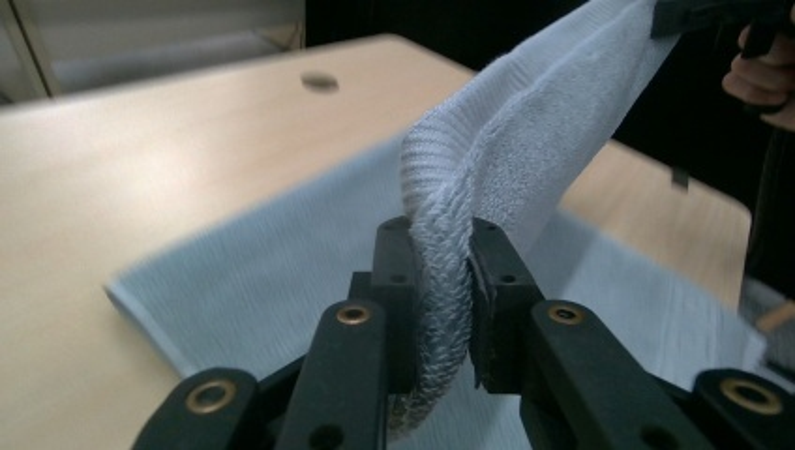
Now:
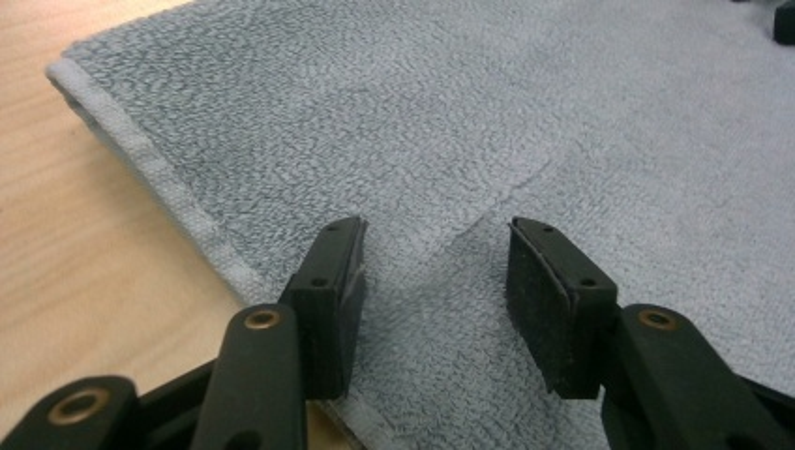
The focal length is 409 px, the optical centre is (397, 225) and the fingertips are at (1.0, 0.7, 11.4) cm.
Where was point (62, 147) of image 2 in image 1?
[101, 324]
